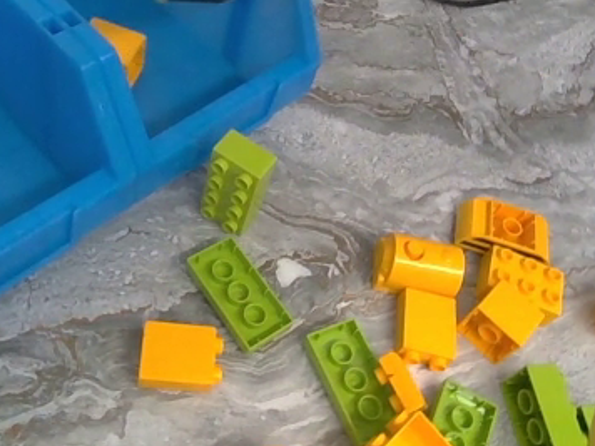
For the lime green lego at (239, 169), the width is three centimetres.
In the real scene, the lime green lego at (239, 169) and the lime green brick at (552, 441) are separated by twenty-two centimetres, point to point.
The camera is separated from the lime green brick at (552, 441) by thirty-four centimetres.
